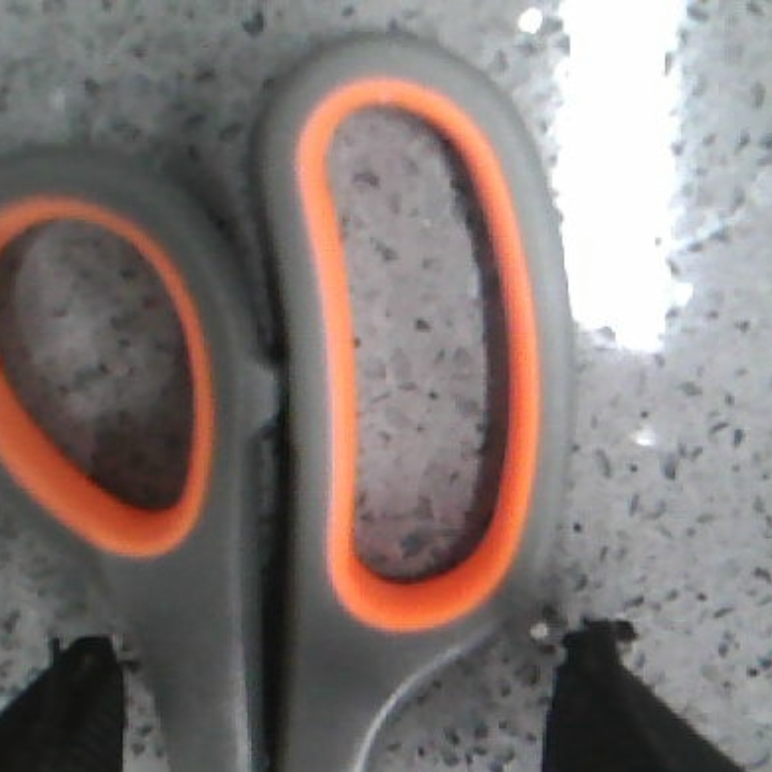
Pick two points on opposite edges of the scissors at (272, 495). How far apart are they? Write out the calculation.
Physical span ≈ 6.5 cm
Edge pixels: (100, 577), (570, 354)
Span in the image = √((570 − 100)² + (577 − 354)²) = 520 px
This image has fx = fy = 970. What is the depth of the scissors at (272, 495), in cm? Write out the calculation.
Depth = focal length × physical span / span in the image = 970 × 6.5 / 520 = 12.1 cm
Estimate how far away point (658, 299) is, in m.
0.12
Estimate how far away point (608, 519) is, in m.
0.13
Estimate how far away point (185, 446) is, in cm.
13.0
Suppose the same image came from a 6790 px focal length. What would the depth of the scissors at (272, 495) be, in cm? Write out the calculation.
Depth = focal length × physical span / span in the image = 6790 × 6.5 / 520 = 84.9 cm
